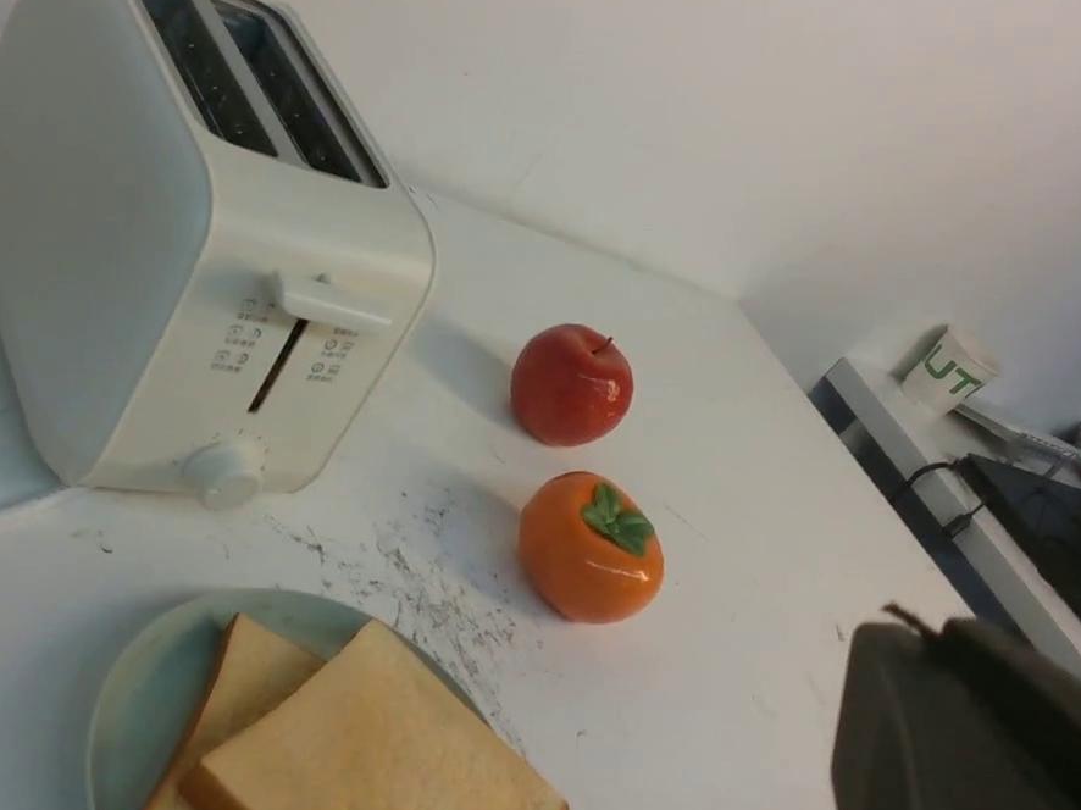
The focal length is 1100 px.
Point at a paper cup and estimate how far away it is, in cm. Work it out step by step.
Pixel: (943, 370)
Opposite edges: (924, 406), (976, 345)
Span in the image = sqrt((976 - 924)^2 + (406 - 345)^2) = 80 px
True span: about 9.4 cm
Depth = focal length * true span / span in the image = 1100 * 9.4 / 80 = 129.2 cm
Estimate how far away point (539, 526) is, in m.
0.599
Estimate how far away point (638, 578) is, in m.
0.595
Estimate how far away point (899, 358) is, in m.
1.372
